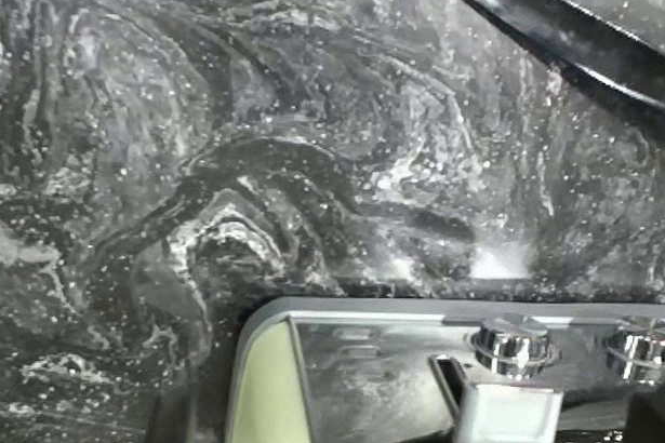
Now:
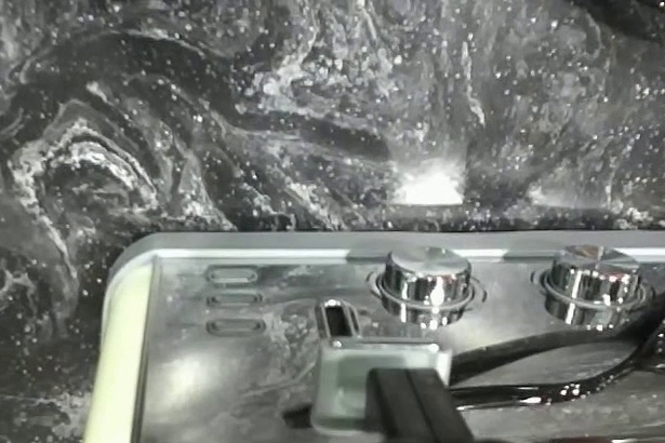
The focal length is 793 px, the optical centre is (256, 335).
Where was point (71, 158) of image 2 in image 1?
[219, 234]
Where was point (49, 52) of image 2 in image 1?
[211, 152]
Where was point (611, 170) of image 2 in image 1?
[654, 254]
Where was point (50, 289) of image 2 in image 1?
[188, 340]
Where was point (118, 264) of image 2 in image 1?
[252, 321]
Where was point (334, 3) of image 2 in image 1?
[439, 120]
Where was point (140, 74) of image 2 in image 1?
[281, 170]
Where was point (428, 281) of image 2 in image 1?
[517, 341]
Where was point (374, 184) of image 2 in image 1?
[461, 261]
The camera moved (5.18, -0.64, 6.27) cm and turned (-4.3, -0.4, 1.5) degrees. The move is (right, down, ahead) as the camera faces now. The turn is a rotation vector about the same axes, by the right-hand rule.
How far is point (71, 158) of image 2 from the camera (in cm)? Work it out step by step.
Same point in image 1: (219, 234)
Lens distortion: small
Corrected for the turn = (219, 234) rotated by (4.3, 0.4, -1.5) degrees = (221, 174)
Parallax in x = 221 - 71 = 150 px
Pixels from centre = 221 - 256 = -35 px
Depth = (focal length * move right - pixels from centre * move ahead) / parallax = (793 * 5.18 - (-35) * 6.27) / 150 = (4107.74 - (-219.45)) / 150 = 4327.19 / 150 = 28.8 cm
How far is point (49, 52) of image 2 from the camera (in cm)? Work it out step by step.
Same point in image 1: (211, 152)
Lens distortion: small
Corrected for the turn = (211, 152) rotated by (4.3, 0.4, -1.5) degrees = (210, 89)
Parallax in x = 210 - 49 = 161 px
Pixels from centre = 210 - 256 = -46 px
Depth = (focal length * move right - pixels from centre * move ahead) / parallax = (793 * 5.18 - (-46) * 6.27) / 161 = (4107.74 - (-288.42)) / 161 = 4396.16 / 161 = 27.3 cm
